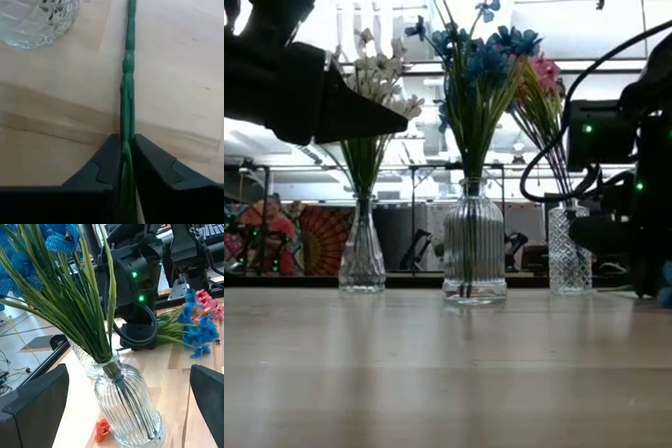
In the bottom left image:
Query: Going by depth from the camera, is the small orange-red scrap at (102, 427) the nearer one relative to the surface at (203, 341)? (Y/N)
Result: Y
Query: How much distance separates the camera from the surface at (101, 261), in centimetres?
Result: roughly 28.6 centimetres
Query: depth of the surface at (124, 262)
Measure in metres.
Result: roughly 0.279 metres
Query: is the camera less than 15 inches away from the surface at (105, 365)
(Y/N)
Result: Y
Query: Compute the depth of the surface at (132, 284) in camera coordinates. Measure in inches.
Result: roughly 11.1 inches
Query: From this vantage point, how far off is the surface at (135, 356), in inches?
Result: roughly 16.9 inches
